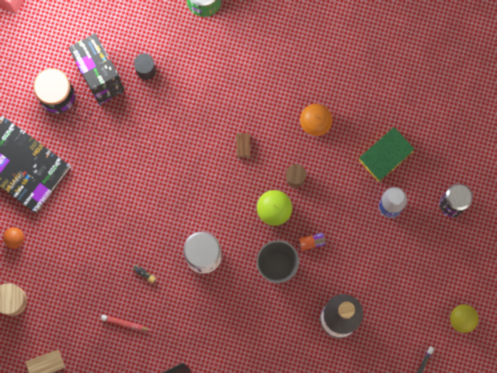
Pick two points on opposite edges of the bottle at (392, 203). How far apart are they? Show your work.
Actual size: about 4.8 cm
Edge pixels: (382, 196), (402, 209)
Size in the image = sqrt((402 - 382)^2 + (209 - 196)^2) = 24 px
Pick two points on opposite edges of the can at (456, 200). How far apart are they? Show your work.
Actual size: about 5.1 cm
Edge pixels: (447, 191), (465, 209)
Size in the image = sqrt((465 - 447)^2 + (209 - 191)^2) = 25 px
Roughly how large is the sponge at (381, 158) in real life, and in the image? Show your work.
Actual size: about 10.0 cm
Edge pixels: (368, 170), (404, 138)
Size in the image = sqrt((404 - 368)^2 + (170 - 138)^2) = 48 px
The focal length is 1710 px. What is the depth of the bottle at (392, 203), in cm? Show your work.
Depth = focal length * actual size / size in the image = 1710 * 4.8 / 24 = 342.0 cm
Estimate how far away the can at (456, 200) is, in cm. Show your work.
Depth = focal length * actual size / size in the image = 1710 * 5.1 / 25 = 348.8 cm
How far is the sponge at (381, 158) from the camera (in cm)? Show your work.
Depth = focal length * actual size / size in the image = 1710 * 10.0 / 48 = 356.2 cm
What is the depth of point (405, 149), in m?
3.515
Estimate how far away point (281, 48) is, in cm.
357.1
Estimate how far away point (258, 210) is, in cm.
347.7
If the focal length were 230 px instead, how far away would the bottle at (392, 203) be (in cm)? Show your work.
Depth = focal length * actual size / size in the image = 230 * 4.8 / 24 = 46.0 cm
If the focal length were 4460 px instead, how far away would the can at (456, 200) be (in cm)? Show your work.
Depth = focal length * actual size / size in the image = 4460 * 5.1 / 25 = 909.8 cm
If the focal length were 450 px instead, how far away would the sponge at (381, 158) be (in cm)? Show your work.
Depth = focal length * actual size / size in the image = 450 * 10.0 / 48 = 93.8 cm
